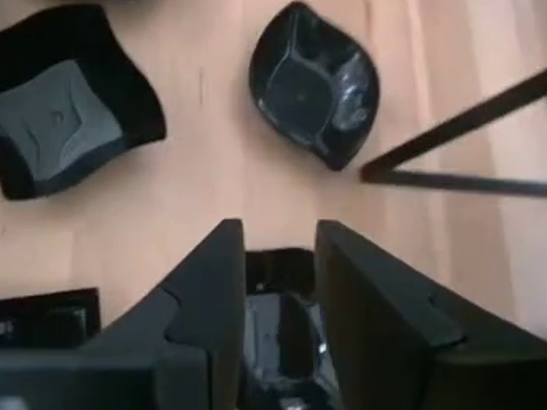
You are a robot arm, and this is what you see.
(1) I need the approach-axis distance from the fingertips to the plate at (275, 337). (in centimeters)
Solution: I'd say 12.2 centimeters.
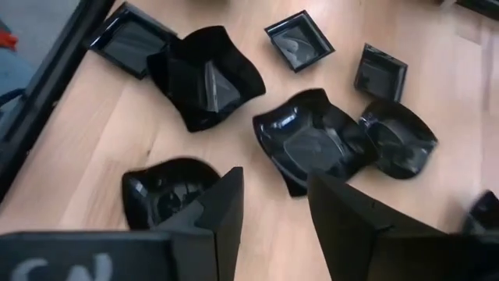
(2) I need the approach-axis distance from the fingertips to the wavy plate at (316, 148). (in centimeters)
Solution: I'd say 13.0 centimeters.
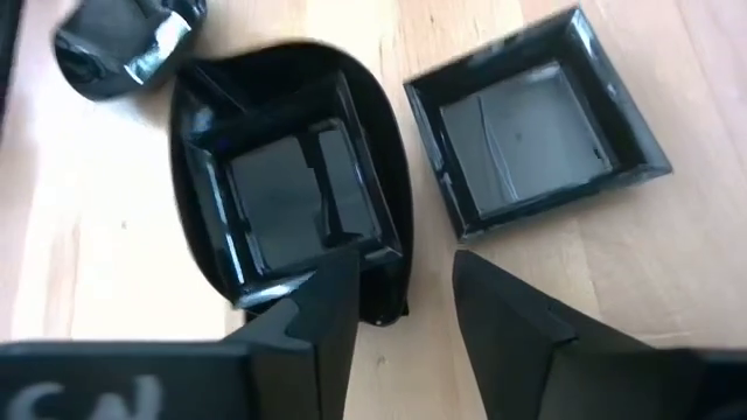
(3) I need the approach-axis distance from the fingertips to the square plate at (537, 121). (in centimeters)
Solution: I'd say 4.1 centimeters.
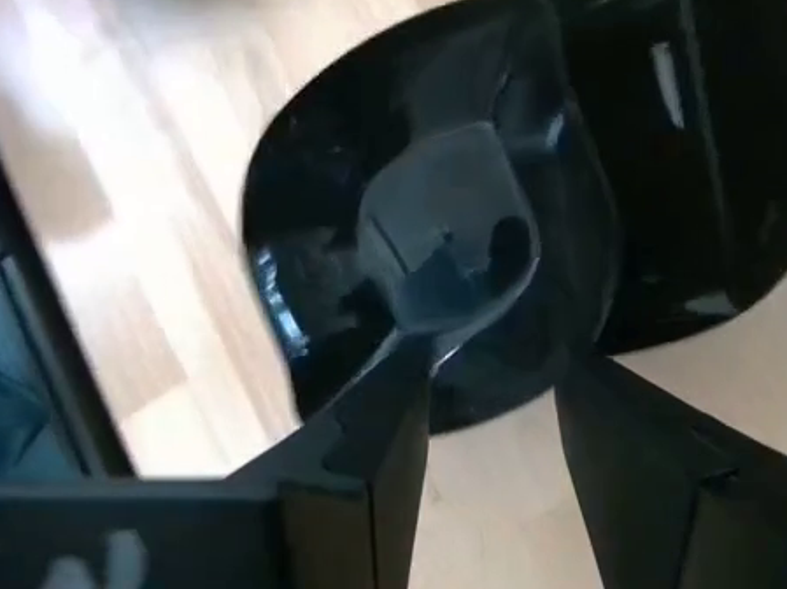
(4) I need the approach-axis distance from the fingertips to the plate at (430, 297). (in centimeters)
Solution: I'd say 1.4 centimeters.
